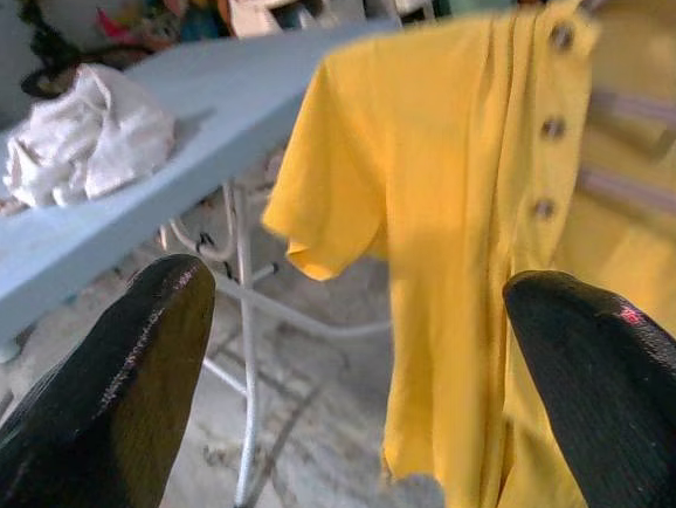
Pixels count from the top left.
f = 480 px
Question: What distance separates the shirt at column 459, row 249 from the spot at pixel column 198, row 500 (centimeters)? Just the number.
Answer: 92.9

Question: What's the depth of the spot at pixel column 583, row 111 in this frame (centimeters)? Just the number.
Answer: 24.1

Question: What's the camera's distance to the spot at pixel column 577, row 333 (centimeters)? Just the number.
Answer: 7.7

Question: Say whether the shirt at column 459, row 249 is located less than 21 cm from the camera that shot this.
Answer: nope

Question: Is distance camera to the spot at pixel column 647, row 379 smaller than 9 cm?
Answer: yep

